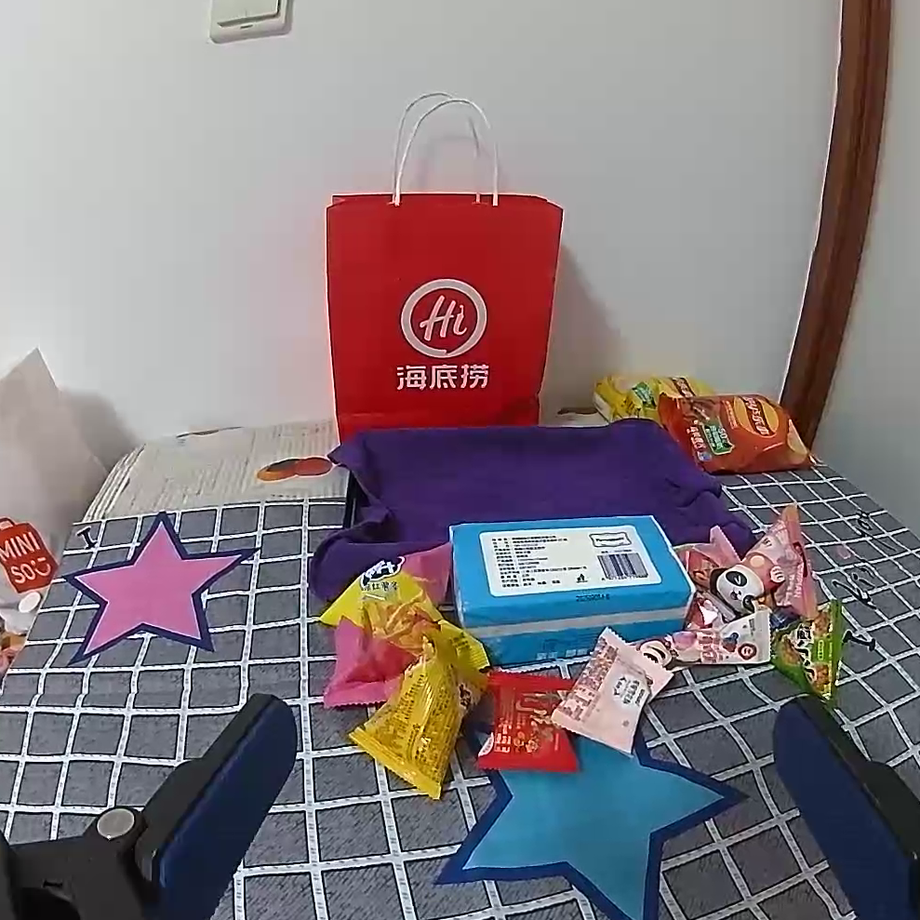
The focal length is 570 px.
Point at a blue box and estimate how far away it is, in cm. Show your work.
Position in the image: (538, 589)
Edge pixels: (456, 596), (688, 578)
Apparent size = sqrt((688 - 456)^2 + (596 - 578)^2) = 233 px
Actual size ≈ 15.6 cm
Distance from the camera = focal length * actual size / apparent size = 570 * 15.6 / 233 = 38.2 cm
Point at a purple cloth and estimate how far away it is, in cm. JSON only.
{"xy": [424, 480], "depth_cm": 55.6}
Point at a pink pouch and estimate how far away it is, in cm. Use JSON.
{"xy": [367, 664], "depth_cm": 33.0}
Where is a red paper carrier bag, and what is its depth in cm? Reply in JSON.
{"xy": [440, 283], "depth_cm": 50.4}
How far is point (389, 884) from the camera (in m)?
0.236
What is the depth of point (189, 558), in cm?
42.9
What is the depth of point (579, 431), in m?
0.612
